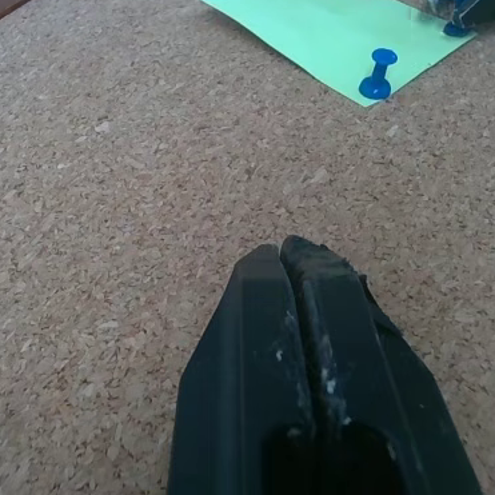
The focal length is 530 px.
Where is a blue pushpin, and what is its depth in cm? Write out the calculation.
Pixel: (375, 88)
Endpoints: (372, 99), (383, 48)
Size in the image = sqrt((383 - 372)^2 + (99 - 48)^2) = 52 px
True size ≈ 1.4 cm
Depth = focal length * true size / size in the image = 530 * 1.4 / 52 = 14.3 cm
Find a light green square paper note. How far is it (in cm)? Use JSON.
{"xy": [324, 24], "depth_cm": 17.1}
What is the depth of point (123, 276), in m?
0.110
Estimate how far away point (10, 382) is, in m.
0.096
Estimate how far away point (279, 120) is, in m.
0.140
